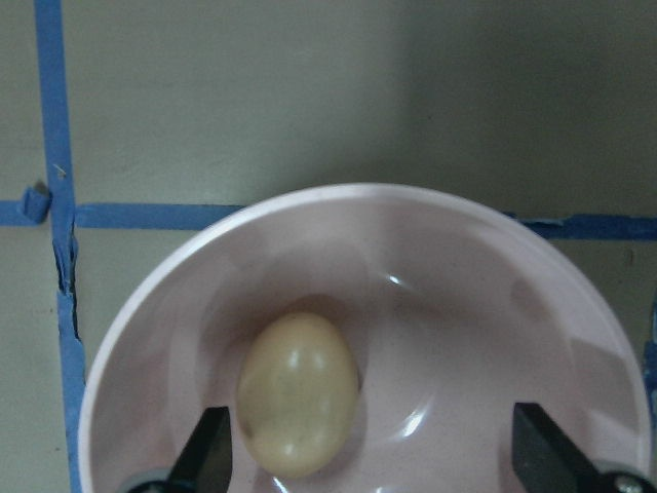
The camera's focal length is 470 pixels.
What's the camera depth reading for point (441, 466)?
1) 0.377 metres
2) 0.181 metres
2)
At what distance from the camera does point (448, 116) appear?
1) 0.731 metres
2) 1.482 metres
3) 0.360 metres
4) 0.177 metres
4)
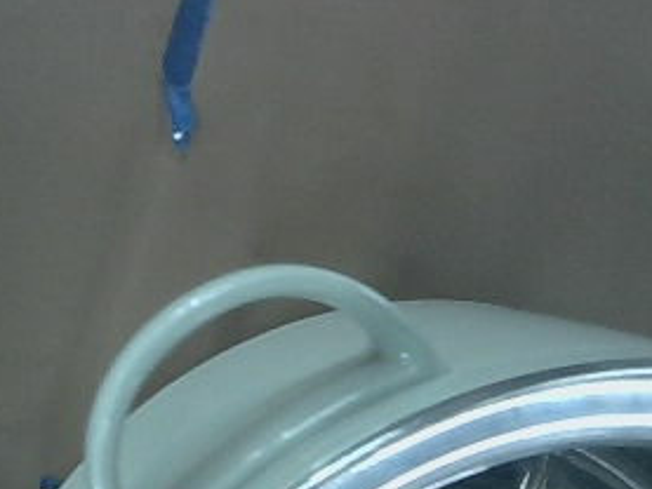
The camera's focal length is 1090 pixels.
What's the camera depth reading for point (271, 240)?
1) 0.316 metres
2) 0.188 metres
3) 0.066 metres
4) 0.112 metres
1)
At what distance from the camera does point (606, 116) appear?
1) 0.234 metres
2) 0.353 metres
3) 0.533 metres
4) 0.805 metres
2)
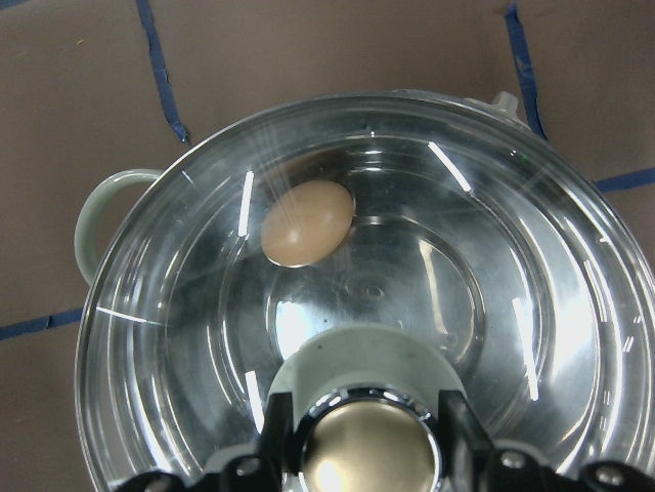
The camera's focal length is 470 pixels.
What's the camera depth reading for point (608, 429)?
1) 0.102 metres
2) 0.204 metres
2)
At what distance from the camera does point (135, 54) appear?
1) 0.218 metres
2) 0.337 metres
2)
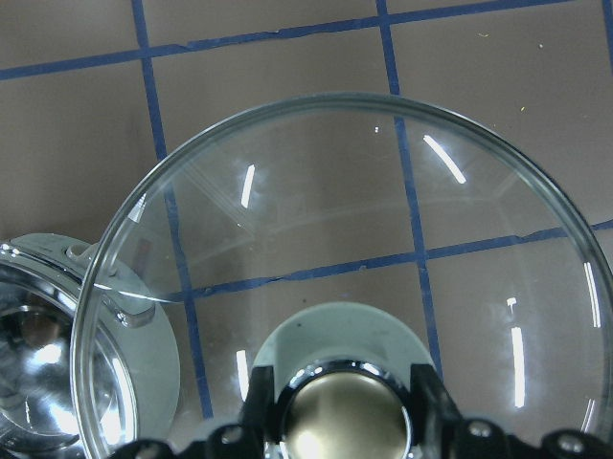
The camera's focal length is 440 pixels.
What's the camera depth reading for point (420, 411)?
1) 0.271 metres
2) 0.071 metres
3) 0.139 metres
3)
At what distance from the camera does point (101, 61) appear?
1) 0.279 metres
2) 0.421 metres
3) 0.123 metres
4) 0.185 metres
2)
